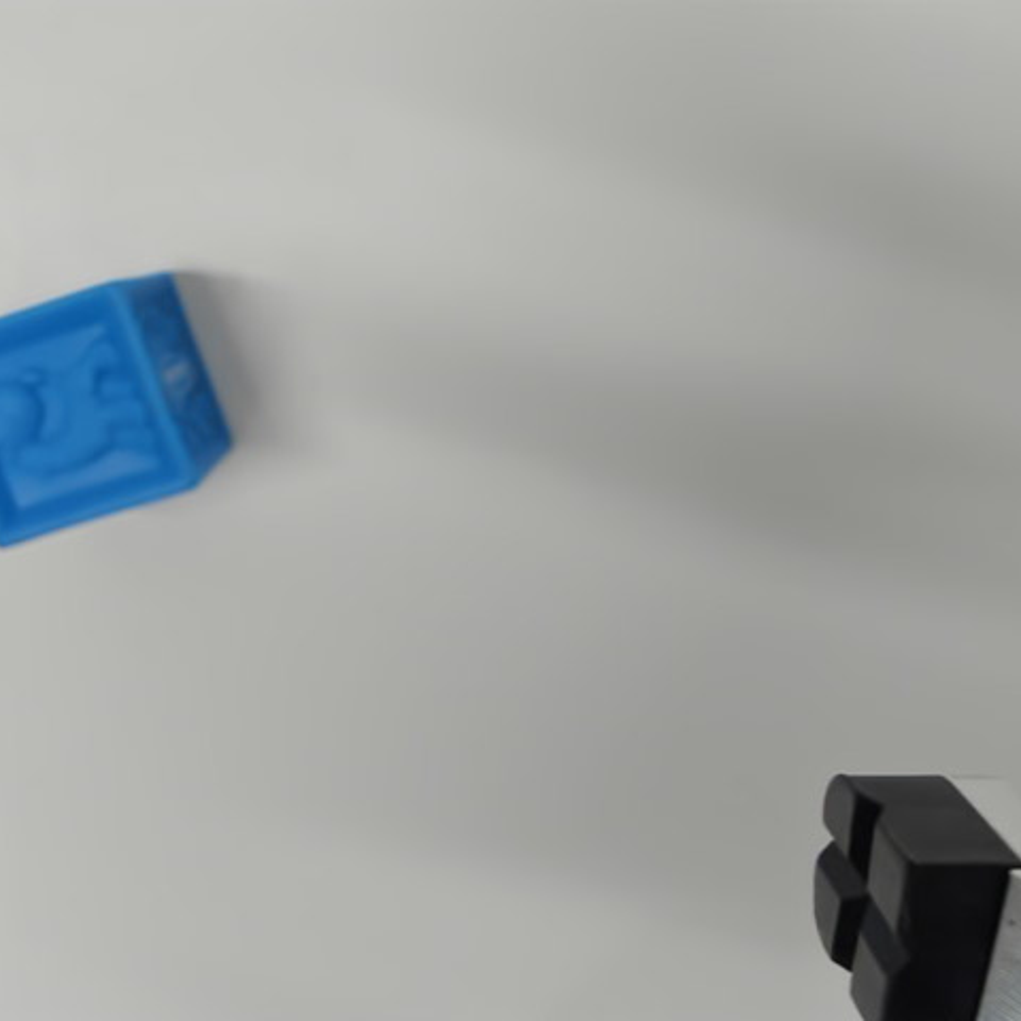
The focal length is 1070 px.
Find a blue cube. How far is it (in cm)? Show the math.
Pixel: (75, 403)
Opposite edges: (42, 304), (110, 512)
Size in pixels = sqrt((110 - 42)^2 + (512 - 304)^2) = 219 px
Actual size: about 5.3 cm
Depth = focal length * actual size / size in pixels = 1070 * 5.3 / 219 = 25.9 cm
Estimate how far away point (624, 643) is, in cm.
33.1
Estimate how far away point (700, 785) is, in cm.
34.1
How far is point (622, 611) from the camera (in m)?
0.328
